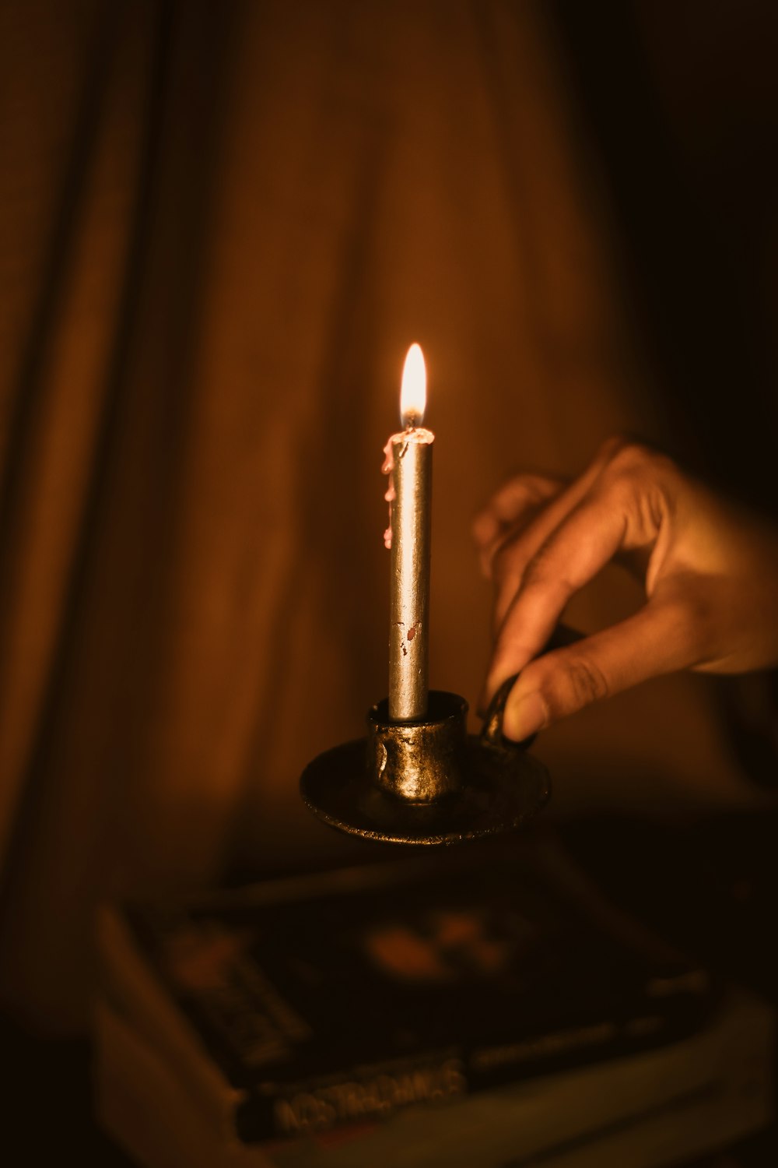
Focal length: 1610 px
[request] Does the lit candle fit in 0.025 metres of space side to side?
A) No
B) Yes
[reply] B
